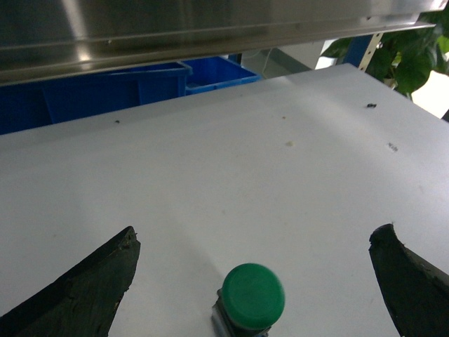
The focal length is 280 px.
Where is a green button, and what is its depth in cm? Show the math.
Pixel: (251, 298)
Edges: (229, 274), (276, 321)
Size in the image = √((276 − 229)² + (321 − 274)²) = 66 px
Real size ≈ 3.6 cm
Depth = focal length × real size / size in the image = 280 × 3.6 / 66 = 15.3 cm
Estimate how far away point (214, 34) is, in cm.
35.4
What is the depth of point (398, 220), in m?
0.32
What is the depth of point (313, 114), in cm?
44.8
